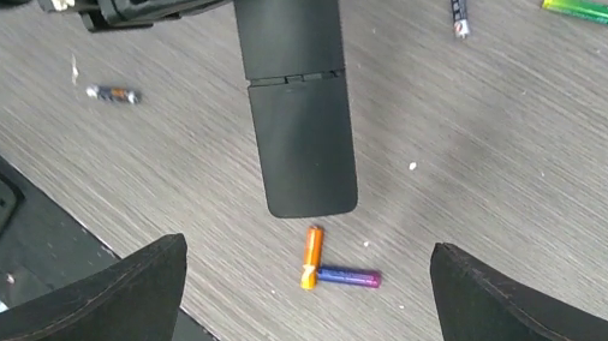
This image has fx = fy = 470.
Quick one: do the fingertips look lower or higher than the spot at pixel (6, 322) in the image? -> higher
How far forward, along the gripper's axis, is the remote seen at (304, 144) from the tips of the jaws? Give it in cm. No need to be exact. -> 5 centimeters
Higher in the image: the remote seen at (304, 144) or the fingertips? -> the remote seen at (304, 144)
